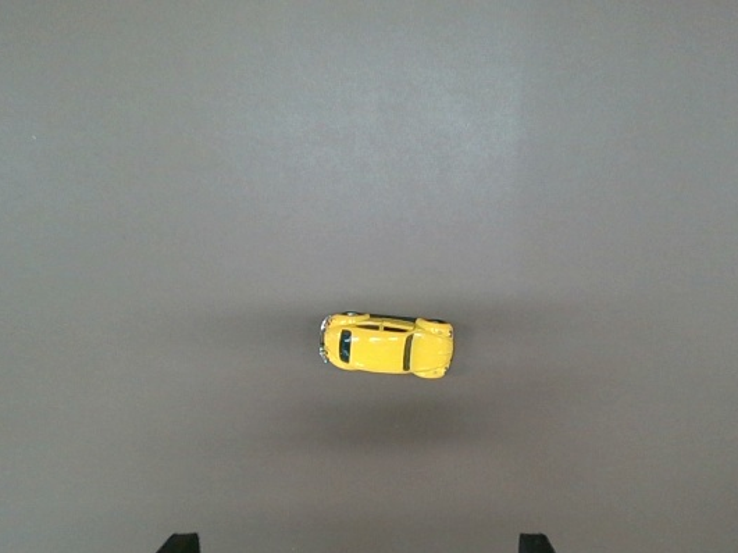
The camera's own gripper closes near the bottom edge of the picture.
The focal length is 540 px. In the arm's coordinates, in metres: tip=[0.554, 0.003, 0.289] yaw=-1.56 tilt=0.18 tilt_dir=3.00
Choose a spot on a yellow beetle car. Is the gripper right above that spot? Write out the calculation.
Yellow beetle car: at (359, 341)
Where the gripper would land: (391, 331)
Gap right in the image ≈ -0.026 m
Gap up in the image ≈ -0.007 m
Image right, in the arm's axes = (cos(yaw), sin(yaw)) = (cos(-1.56), sin(-1.56)) = (0.011, -1.000)
Image up, in the arm's axes = (-sin(yaw), cos(yaw)) = (1.000, 0.011)
Move = gap right * image right + gap up * image up = -0.026 * (0.011, -1.000) + (-0.007) * (1.000, 0.011) = (-0.007, 0.026) m
Goal = tip + move = (0.554, 0.003) + (-0.007, 0.026) = (0.547, 0.029) m
Distance to move = sqrt((-0.007)^2 + 0.026^2) = 0.027 m
Lined up (within 0.02 m)? 0.027 >= 0.02, so no
